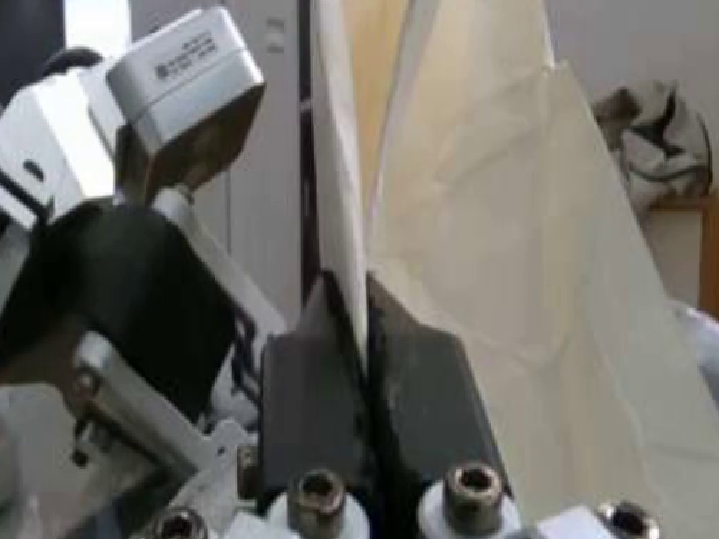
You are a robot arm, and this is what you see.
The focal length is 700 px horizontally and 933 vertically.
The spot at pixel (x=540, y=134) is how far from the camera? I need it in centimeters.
19.9 cm.
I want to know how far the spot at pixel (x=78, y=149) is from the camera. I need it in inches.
7.6 in.
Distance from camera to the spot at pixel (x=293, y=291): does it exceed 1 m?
Yes.
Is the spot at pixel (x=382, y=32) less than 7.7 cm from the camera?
No.
